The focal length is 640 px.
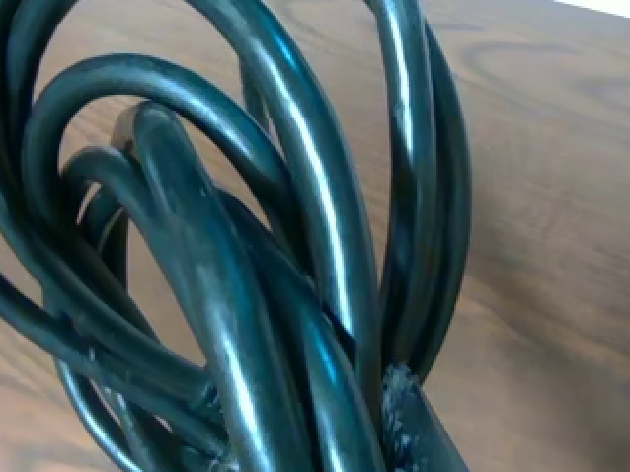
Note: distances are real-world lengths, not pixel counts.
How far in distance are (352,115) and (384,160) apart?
2.34 inches

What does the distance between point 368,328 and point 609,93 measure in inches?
20.82

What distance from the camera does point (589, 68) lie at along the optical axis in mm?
552

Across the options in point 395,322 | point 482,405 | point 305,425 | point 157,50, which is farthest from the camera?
point 157,50

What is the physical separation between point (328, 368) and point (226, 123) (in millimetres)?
41

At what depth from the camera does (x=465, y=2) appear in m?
0.621

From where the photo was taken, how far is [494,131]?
524 millimetres

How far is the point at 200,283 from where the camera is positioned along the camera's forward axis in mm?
74

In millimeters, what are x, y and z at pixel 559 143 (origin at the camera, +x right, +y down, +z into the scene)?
(197, -75, 509)

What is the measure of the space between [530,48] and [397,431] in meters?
0.567

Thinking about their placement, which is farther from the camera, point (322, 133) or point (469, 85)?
point (469, 85)

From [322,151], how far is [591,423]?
0.367 metres

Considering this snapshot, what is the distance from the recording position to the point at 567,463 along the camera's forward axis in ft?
1.232

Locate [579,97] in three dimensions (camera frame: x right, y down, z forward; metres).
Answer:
(0.224, -0.117, 0.534)

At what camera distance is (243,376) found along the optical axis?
2.68 inches

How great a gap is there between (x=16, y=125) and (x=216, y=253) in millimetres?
69

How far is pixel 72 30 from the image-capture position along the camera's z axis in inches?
26.47

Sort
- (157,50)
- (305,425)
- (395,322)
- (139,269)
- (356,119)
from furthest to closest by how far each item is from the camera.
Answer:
(157,50)
(356,119)
(139,269)
(395,322)
(305,425)

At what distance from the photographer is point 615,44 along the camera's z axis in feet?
1.855

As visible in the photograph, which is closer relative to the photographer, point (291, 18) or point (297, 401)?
point (297, 401)

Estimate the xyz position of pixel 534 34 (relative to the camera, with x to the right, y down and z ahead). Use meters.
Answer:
(0.204, -0.187, 0.585)

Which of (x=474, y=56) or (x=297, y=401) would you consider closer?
(x=297, y=401)

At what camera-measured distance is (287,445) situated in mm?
65
